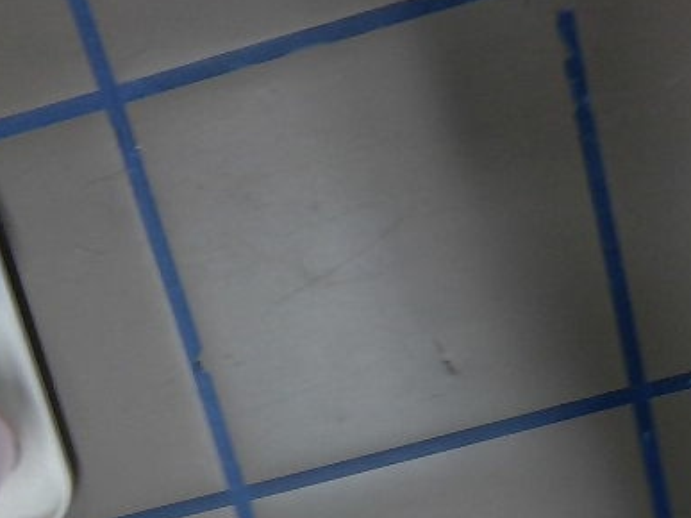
Please determine how far apart the surface at (175, 386) and the surface at (527, 59) are. A rough figure will do.
Straight line: 0.27 m.
Determine the distance from the surface at (541, 88) to the surface at (295, 243). A rough figure will do.
Somewhere around 0.16 m.
The surface at (175, 386) is how far from the camera? A rough figure will do.
Roughly 0.48 m.
Distance from the surface at (104, 211) to the surface at (572, 77)? A rough figure will do.
~0.26 m
